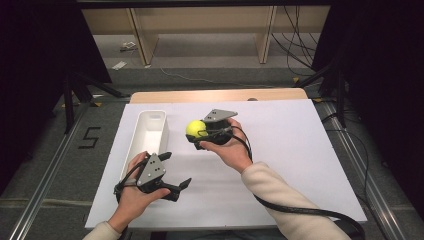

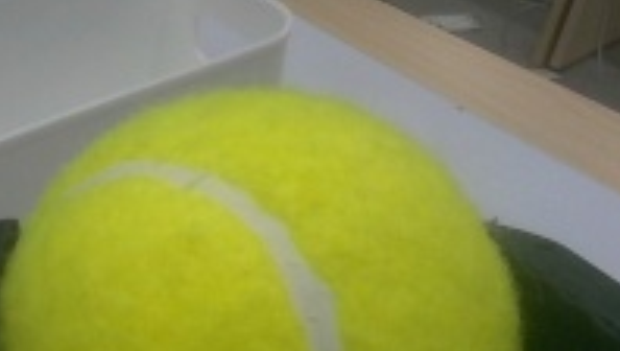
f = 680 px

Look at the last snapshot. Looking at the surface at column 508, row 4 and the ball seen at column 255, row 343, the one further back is the surface at column 508, row 4.
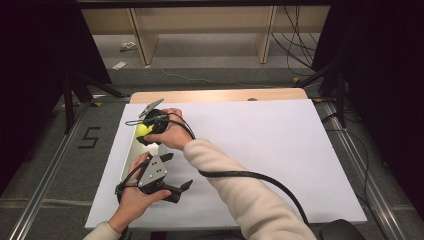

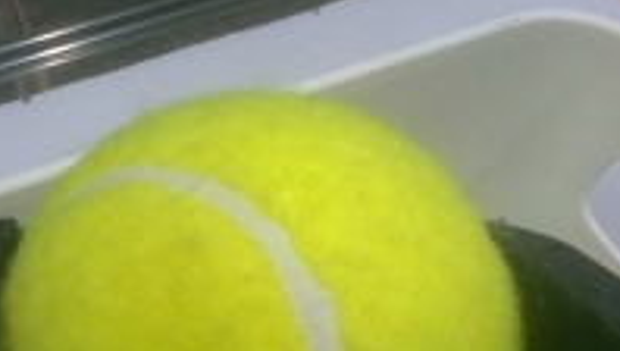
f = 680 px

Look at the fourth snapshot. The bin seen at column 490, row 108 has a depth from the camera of 6.9 inches.
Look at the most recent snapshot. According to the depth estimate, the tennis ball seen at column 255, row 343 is 2.7 inches from the camera.
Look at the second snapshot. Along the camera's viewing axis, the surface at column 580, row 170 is 15.8 inches out.
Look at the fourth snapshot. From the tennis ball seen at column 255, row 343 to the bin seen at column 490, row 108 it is 4.8 inches.
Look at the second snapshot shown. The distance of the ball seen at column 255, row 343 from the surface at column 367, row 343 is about 0.5 inches.
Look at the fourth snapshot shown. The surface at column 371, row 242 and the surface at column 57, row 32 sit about 46.7 inches from each other.
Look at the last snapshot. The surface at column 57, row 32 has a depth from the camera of 45.0 inches.
